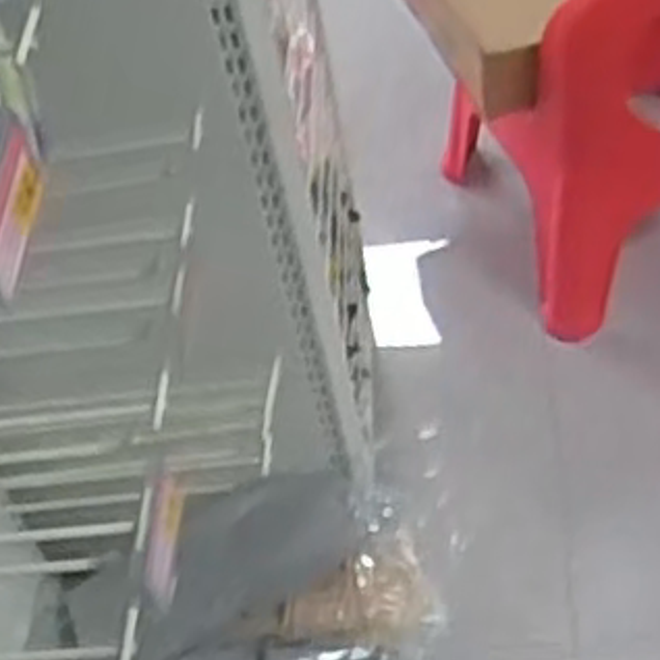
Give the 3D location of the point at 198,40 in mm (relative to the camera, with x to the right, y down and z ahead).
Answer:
(-99, -217, 1021)

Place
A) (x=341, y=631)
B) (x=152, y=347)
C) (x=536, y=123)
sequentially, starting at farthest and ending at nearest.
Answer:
(x=536, y=123)
(x=341, y=631)
(x=152, y=347)

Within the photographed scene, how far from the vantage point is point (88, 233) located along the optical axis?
3.118 ft

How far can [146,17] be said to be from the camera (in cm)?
98.5

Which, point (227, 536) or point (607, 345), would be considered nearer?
point (227, 536)

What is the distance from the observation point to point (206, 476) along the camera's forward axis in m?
1.193

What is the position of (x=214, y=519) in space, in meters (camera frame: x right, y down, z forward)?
(-0.120, 0.198, 1.456)

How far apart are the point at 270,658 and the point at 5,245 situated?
0.900m

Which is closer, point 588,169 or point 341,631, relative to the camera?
point 341,631

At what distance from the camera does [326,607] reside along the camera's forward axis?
1.448 metres

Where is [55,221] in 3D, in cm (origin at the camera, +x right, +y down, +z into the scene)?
(-18.7, -7.5, 94.4)

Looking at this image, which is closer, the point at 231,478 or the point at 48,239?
the point at 48,239

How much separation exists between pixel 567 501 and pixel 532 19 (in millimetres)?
602

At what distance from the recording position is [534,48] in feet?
5.384

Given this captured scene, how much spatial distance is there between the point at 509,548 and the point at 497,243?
0.454m

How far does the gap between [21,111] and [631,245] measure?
110.5 centimetres

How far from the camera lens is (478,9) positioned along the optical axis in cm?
164.4

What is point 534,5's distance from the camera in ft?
5.425

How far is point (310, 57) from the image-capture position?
55.62 inches

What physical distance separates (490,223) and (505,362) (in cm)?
19.5

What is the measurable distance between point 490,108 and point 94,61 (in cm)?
88.3

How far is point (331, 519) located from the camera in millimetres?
1516

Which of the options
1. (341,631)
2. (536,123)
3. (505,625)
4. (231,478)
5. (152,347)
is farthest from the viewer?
(536,123)
